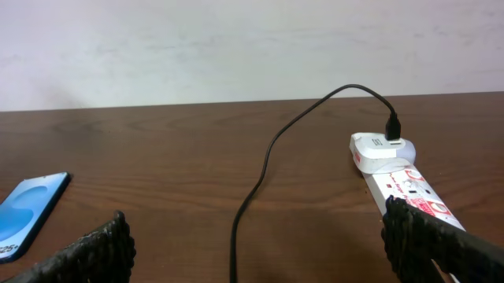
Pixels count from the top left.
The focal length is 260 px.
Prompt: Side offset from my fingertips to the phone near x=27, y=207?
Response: 30.8 centimetres left

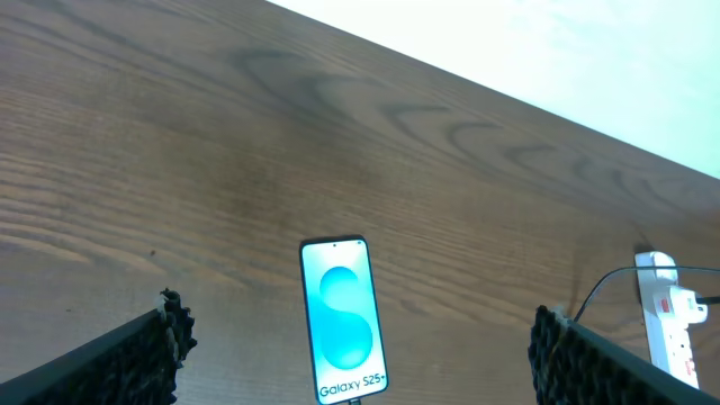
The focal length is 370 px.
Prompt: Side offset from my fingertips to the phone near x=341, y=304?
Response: 2.2 centimetres left

